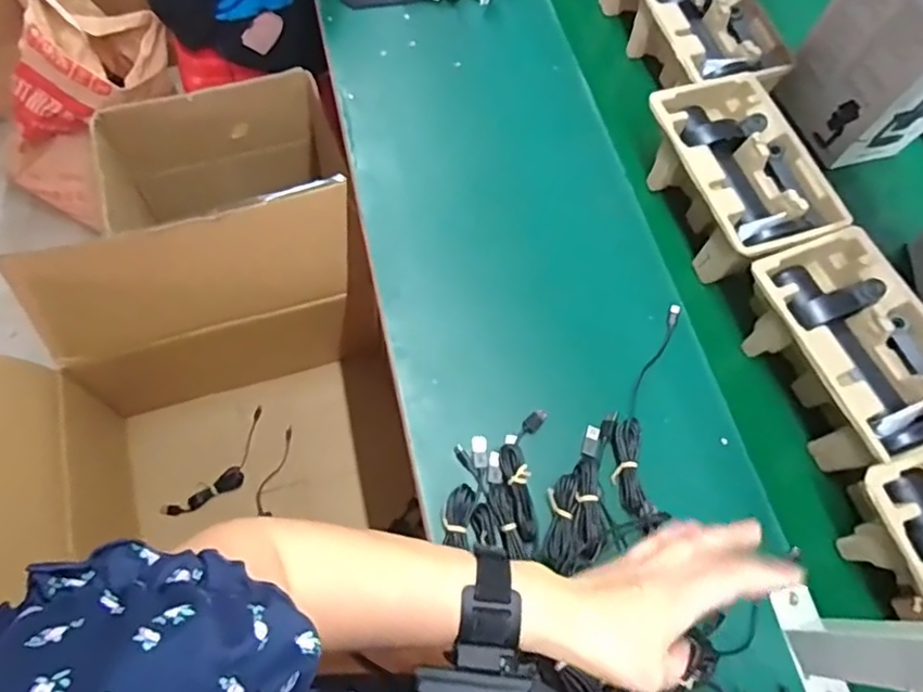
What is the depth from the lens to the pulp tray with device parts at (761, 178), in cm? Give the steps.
Edge pixels: (686, 85), (777, 251)
True span across the view ≈ 23.0 cm
Span in pixels = √((777 - 686)² + (251 - 85)²) = 189 px
Focal length ≈ 640 px
Distance = focal length · true span / span in pixels = 640 · 23.0 / 189 = 77.9 cm
